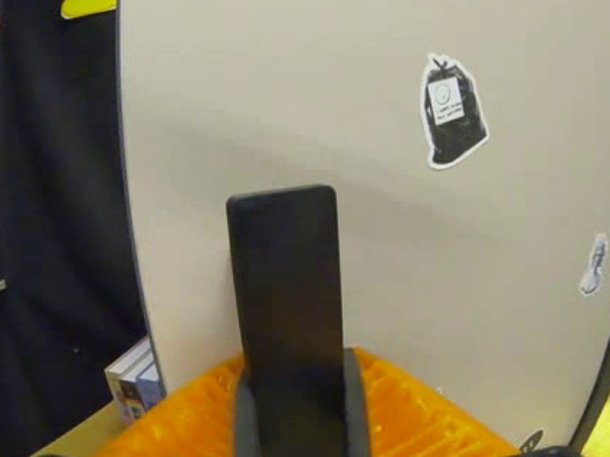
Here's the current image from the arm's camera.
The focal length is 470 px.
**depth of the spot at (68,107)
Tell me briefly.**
About 32.5 in.

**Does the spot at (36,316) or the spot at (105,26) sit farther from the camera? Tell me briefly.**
The spot at (36,316) is further away.

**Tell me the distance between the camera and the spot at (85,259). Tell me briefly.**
It's roughly 35.9 in from the lens.

